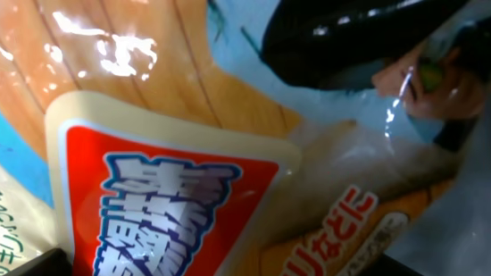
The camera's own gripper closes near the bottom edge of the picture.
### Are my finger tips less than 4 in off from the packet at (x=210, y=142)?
Yes.

